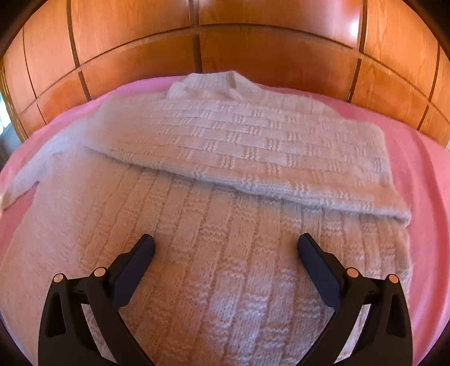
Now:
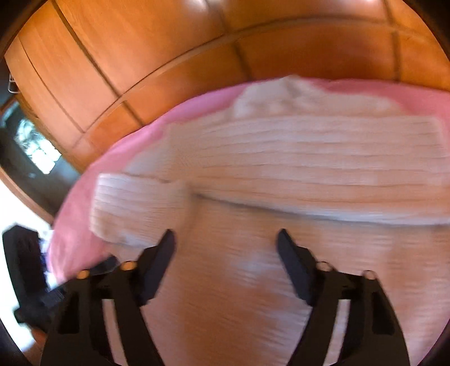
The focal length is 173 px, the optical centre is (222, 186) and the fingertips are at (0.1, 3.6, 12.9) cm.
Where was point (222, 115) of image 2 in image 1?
[159, 94]
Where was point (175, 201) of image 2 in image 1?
[88, 160]
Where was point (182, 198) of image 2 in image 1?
[95, 157]
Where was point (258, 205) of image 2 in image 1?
[160, 168]
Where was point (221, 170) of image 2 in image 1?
[138, 136]
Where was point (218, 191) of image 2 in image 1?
[128, 152]
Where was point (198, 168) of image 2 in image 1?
[118, 134]
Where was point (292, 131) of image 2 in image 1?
[216, 112]
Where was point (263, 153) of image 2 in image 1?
[182, 126]
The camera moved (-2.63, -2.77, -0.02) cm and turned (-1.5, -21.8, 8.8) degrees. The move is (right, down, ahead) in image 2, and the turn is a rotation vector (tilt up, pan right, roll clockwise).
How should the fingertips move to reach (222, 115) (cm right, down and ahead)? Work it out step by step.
Same point in image 1: (159, 94)
Lens distortion: too large to triangulate
Estimated depth ≈ 22.8 cm
Right of the camera ≈ 0.0 cm
Down from the camera ≈ -10.0 cm
From the fingertips = (right, down, depth) - fingertips = (0.0, -10.0, 22.8) - (0.1, 3.6, 12.9) = (-0.1, -13.6, 9.9) cm
Would the fingertips close on that exact spot? no
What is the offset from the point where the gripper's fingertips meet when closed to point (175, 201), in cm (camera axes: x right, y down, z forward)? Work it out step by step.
Same point in image 1: (88, 160)
Lens distortion: large, but it has little effect on this depth
Without the rotation = (88, 160) rotated by (1.5, 21.8, -8.8) degrees = (170, 173)
Disparity in y = 173 - 201 = -28 px
Pixels from centre = 173 - 186 = -13 px
Depth = (focal length × move down - pixels from centre × move ahead) / disparity = (173 × (-2.77) - (-13) × (-0.02)) / (-28) = (-479.21 - 0.26) / (-28) = -479.47 / (-28) = 17.1 cm
Right of the camera ≈ -4.8 cm
Down from the camera ≈ 1.5 cm
From the fingertips = (right, down, depth) - fingertips = (-4.8, 1.5, 17.1) - (0.1, 3.6, 12.9) = (-4.9, -2.1, 4.2) cm
Would the fingertips close on that exact spot? no
